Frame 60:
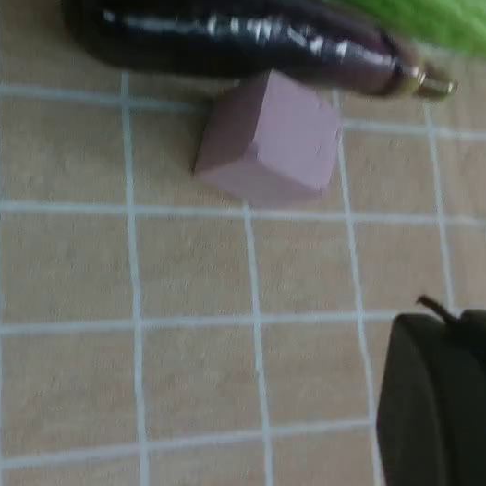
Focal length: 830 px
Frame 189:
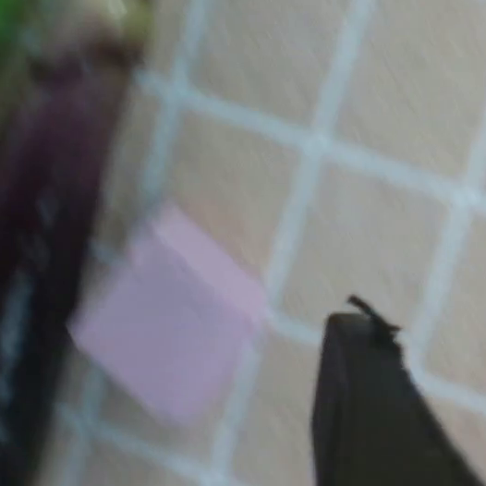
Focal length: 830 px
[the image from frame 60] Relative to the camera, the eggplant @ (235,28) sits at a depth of 27 cm.
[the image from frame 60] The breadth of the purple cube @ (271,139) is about 5 cm.
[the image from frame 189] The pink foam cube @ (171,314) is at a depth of 20 cm.
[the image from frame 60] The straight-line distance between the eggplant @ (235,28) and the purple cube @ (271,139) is 4 cm.
